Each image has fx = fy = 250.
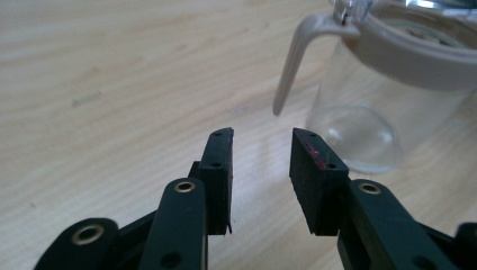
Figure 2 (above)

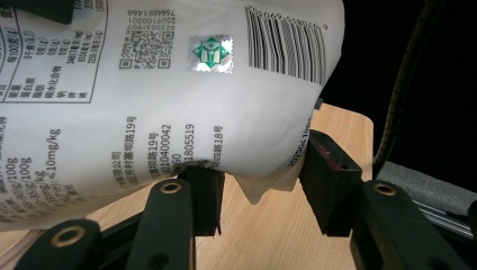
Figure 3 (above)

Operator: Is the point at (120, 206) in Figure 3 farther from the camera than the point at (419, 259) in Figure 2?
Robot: yes
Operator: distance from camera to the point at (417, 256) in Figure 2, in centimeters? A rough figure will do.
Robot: 5 centimetres
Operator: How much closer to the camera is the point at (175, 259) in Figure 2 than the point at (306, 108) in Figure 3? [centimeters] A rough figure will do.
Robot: 3 centimetres
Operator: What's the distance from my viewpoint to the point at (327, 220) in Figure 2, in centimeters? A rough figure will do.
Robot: 8 centimetres
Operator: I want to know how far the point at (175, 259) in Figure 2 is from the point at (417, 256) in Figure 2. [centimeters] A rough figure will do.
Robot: 5 centimetres
